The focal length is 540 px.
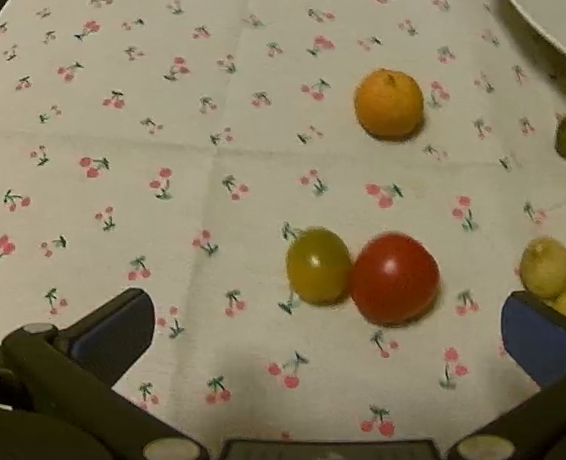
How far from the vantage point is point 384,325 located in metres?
0.231

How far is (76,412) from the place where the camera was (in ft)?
0.240

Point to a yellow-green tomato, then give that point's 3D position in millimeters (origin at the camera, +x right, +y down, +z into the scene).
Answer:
(318, 265), at (15, 15, 224)

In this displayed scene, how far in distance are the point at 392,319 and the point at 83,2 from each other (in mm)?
293

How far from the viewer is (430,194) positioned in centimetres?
26.1

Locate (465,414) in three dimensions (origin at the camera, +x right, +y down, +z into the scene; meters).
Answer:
(0.076, 0.081, 0.210)

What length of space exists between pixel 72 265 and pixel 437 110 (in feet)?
0.693

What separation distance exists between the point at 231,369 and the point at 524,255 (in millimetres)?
141

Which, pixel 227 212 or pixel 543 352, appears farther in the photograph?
pixel 227 212

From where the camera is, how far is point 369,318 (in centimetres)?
22.5

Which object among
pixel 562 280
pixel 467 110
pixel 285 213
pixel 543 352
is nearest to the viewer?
pixel 543 352

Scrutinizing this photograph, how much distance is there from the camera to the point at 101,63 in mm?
305

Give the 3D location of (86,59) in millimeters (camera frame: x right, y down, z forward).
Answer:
(-125, -103, 307)

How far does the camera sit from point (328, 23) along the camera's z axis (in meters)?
0.319

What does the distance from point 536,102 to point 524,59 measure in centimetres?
3.4

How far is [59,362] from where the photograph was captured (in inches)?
3.40

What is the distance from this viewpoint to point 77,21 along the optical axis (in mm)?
323

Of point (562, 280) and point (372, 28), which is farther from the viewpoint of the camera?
point (372, 28)

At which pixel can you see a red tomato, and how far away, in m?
(395, 277), 0.214 m
